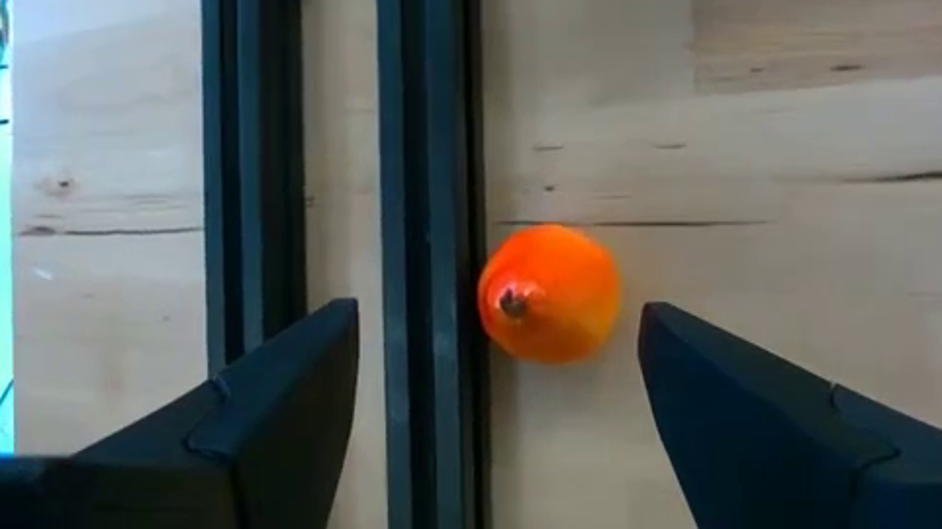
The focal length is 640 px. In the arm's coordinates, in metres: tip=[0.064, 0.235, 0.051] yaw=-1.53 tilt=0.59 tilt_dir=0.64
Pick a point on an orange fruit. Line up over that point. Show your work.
Orange fruit: pixel (549, 292)
Spot straight below the gripper: (529, 337)
Offset right in the picture ~ 0.004 m
Offset up in the picture ~ 0.009 m
Picture right, in the arm's axes = (cos(yaw), sin(yaw)) = (cos(-1.53), sin(-1.53)) = (0.041, -0.999)
Picture up, in the arm's axes = (-sin(yaw), cos(yaw)) = (0.999, 0.041)
Move = offset right * picture right + offset up * picture up = 0.004 * (0.041, -0.999) + 0.009 * (0.999, 0.041) = (0.009, -0.004) m
Target = tip + move = (0.064, 0.235) + (0.009, -0.004) = (0.073, 0.231) m
Distance to move = sqrt(0.009**2 + (-0.004)**2) = 0.010 m
Lined up to begin with (within 0.02 m)? 0.010 < 0.02, so yes
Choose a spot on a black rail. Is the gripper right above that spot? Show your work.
Black rail: pixel (422, 167)
Spot straight below the gripper: (529, 337)
Offset right in the picture ~ -0.028 m
Offset up in the picture ~ 0.040 m
Picture right, in the arm's axes = (cos(yaw), sin(yaw)) = (cos(-1.53), sin(-1.53)) = (0.041, -0.999)
Picture up, in the arm's axes = (-sin(yaw), cos(yaw)) = (0.999, 0.041)
Move = offset right * picture right + offset up * picture up = -0.028 * (0.041, -0.999) + 0.040 * (0.999, 0.041) = (0.039, 0.030) m
Target = tip + move = (0.064, 0.235) + (0.039, 0.030) = (0.103, 0.265) m
Distance to move = sqrt(0.039**2 + 0.030**2) = 0.049 m
Lined up (within 0.02 m)? 0.049 >= 0.02, so no
